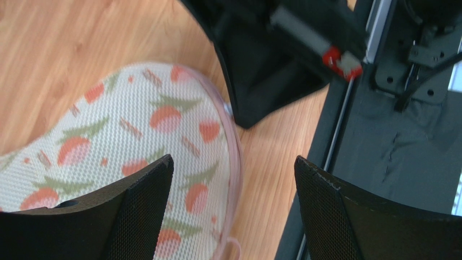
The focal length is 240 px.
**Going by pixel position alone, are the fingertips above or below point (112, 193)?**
Above.

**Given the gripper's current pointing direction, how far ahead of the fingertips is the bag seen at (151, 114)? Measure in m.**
0.06 metres.

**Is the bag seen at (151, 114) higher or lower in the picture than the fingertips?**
Higher.

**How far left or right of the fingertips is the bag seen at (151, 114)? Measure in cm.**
Left by 7 centimetres.

